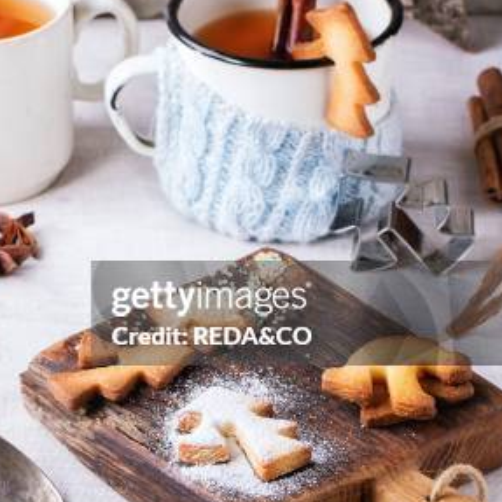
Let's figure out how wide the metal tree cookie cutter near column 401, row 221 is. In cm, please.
3.9 centimeters.
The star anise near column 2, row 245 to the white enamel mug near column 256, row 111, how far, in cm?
10.6 centimeters.
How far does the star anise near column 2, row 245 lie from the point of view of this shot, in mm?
938 millimeters.
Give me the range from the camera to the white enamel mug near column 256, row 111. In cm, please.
93.1 centimeters.
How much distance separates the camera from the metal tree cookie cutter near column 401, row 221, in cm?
93.8 centimeters.
